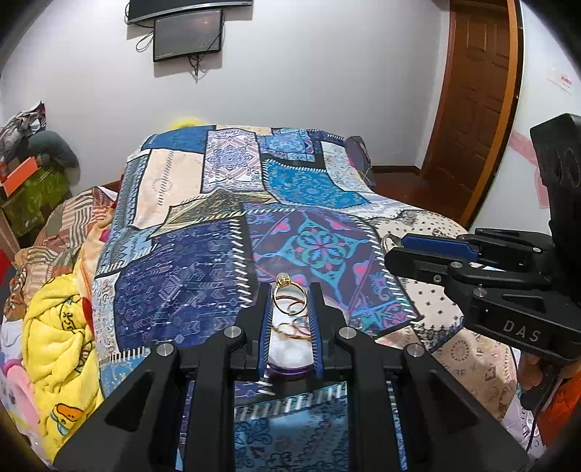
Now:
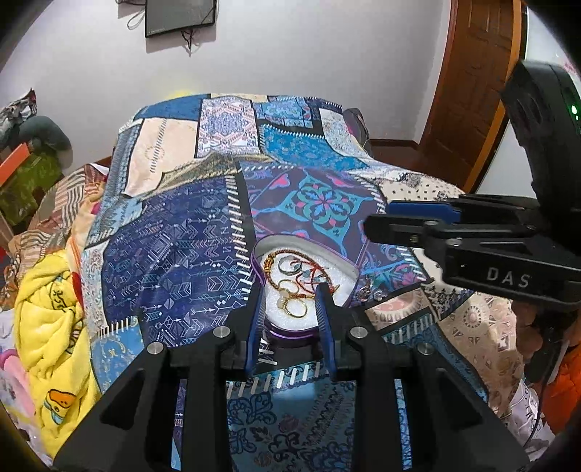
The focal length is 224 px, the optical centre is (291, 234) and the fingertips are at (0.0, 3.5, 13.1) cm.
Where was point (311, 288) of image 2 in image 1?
[305, 330]
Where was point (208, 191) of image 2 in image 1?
[214, 235]
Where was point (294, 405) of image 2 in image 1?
[288, 429]
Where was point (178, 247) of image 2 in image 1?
[187, 288]
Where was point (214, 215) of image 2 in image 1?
[219, 259]
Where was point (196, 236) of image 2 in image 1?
[203, 278]
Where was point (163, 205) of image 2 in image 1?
[172, 246]
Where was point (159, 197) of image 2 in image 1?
[168, 236]
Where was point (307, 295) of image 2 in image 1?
[302, 337]
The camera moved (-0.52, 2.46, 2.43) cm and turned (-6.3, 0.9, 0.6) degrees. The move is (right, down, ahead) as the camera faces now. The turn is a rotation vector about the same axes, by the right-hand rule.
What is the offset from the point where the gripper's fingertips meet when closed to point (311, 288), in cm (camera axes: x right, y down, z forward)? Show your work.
In image 1: (305, 330)
Lens distortion: too large to triangulate
Depth ≈ 19.1 cm
Right of the camera = (x - centre x) · depth / focal length = (311 - 291) · 19.1 / 224 = 1.7 cm
Down from the camera = (y - centre y) · depth / focal length = (288 - 234) · 19.1 / 224 = 4.6 cm
Offset = (right, down, depth) - fingertips = (1.7, 4.6, 19.1) - (0.0, 3.5, 13.1) = (1.7, 1.1, 6.0) cm
Between the fingers? no
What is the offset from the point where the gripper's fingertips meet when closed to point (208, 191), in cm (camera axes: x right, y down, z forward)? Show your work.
In image 1: (214, 235)
Lens distortion: too large to triangulate
Depth ≈ 26.6 cm
Right of the camera ≈ -10.6 cm
Down from the camera ≈ -5.3 cm
Offset = (right, down, depth) - fingertips = (-10.6, -5.3, 26.6) - (0.0, 3.5, 13.1) = (-10.6, -8.8, 13.5) cm
Between the fingers? no
